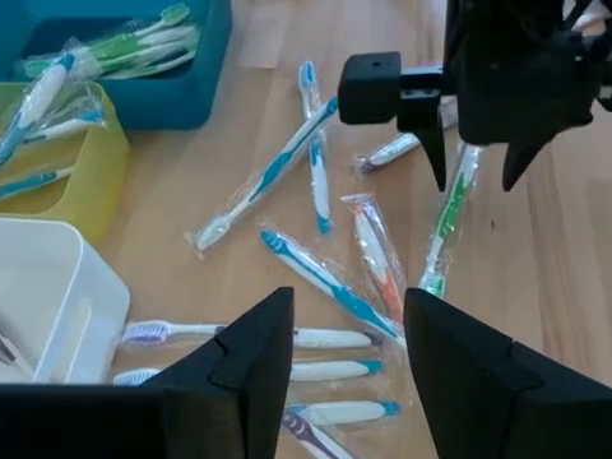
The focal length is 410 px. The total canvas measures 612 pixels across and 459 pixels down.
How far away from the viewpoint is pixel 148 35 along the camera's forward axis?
43.6cm

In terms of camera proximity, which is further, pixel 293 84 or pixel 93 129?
pixel 293 84

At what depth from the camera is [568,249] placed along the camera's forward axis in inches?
12.24

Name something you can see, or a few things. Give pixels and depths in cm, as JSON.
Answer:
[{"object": "blue toothbrush", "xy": [319, 274], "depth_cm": 30.8}]

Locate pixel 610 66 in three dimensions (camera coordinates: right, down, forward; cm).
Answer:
(16.5, -8.8, 22.1)

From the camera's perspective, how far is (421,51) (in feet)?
1.374

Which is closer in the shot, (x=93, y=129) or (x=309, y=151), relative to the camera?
(x=93, y=129)

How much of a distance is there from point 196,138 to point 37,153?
137mm

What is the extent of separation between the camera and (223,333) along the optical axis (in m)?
0.077

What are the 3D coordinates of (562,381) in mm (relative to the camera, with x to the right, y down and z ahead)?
(38, 22, 60)

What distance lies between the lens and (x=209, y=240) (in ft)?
1.087

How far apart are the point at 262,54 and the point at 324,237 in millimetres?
227

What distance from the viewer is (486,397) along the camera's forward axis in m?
0.065

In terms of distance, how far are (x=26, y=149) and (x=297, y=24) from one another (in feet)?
0.970

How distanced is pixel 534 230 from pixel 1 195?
0.446 meters

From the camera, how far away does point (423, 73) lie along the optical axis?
26.5 cm

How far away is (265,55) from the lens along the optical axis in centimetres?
43.3

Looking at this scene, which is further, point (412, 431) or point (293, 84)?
point (293, 84)
